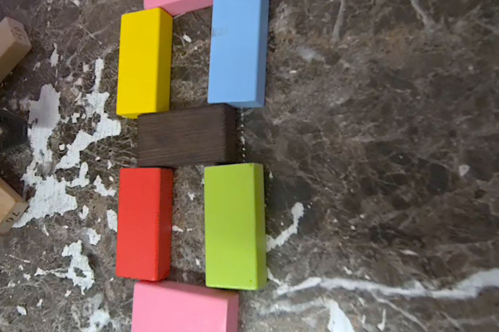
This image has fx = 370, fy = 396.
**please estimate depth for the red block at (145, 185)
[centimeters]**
21.7 cm

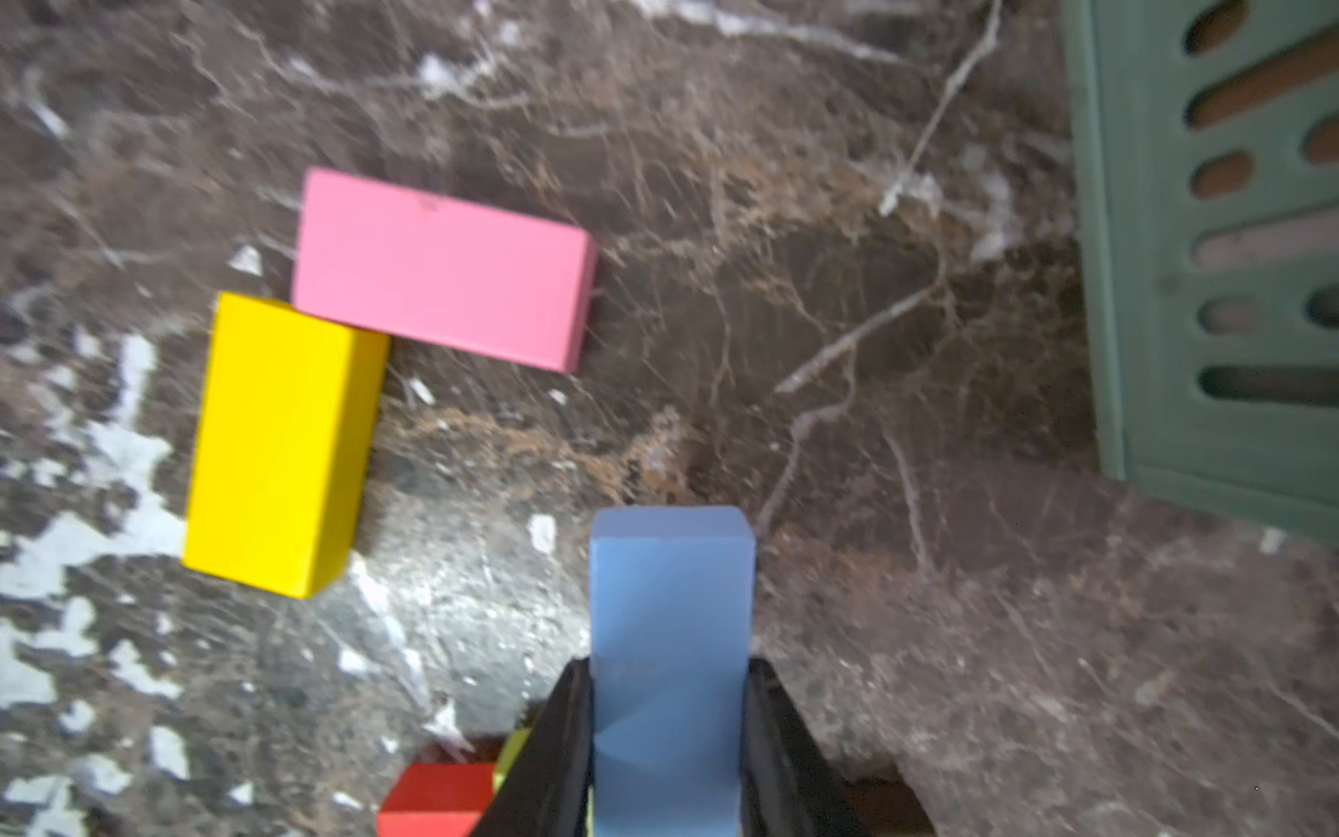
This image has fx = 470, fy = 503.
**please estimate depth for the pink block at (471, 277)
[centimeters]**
10.0 cm

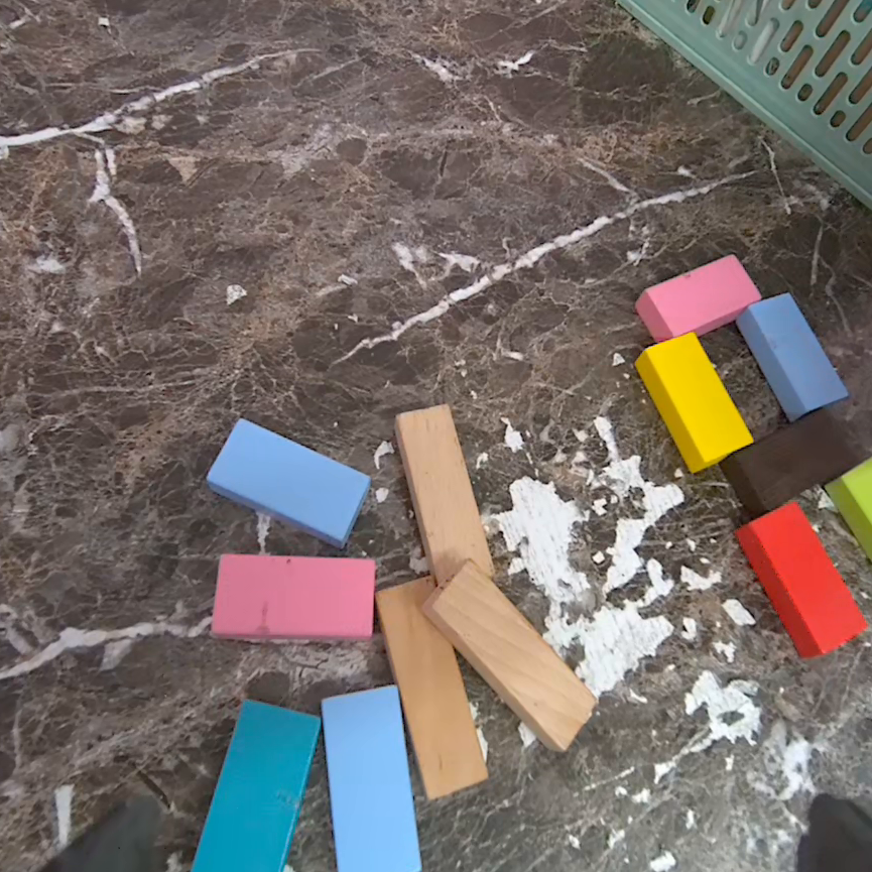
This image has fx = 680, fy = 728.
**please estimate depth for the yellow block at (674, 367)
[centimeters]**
33.1 cm

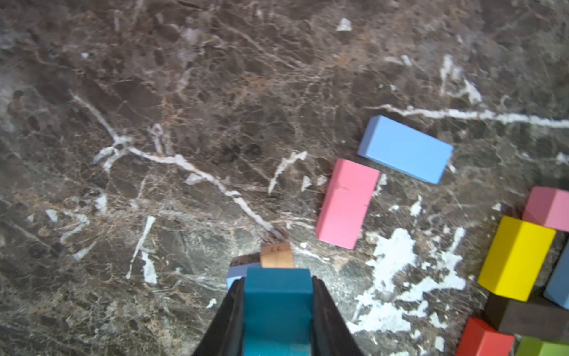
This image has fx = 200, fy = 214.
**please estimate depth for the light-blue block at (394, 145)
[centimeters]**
14.4 cm

